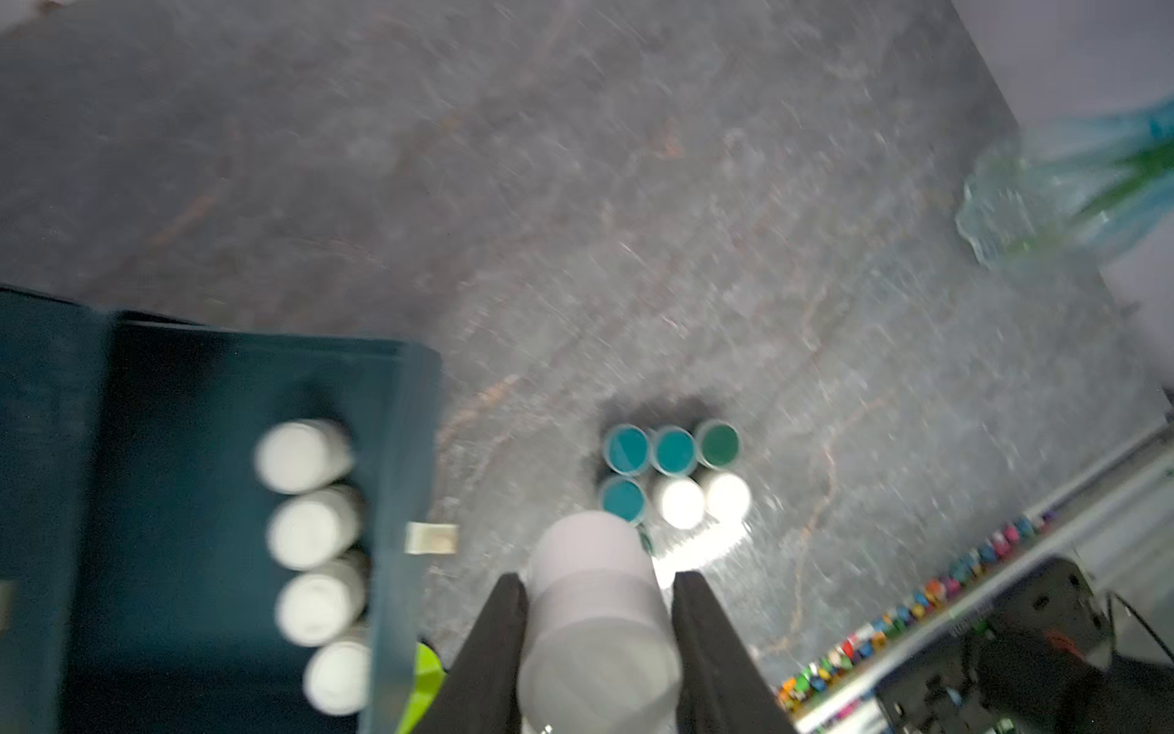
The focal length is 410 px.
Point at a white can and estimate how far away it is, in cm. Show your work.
Position in the image: (303, 457)
Endpoints: (293, 421), (311, 489)
Size in the image = sqrt((311 - 293)^2 + (489 - 421)^2) = 70 px
True size ≈ 3.3 cm
Depth = focal length * true size / size in the image = 410 * 3.3 / 70 = 19.3 cm
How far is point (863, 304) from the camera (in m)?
0.349
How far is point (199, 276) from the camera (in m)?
0.312
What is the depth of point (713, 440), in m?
0.299
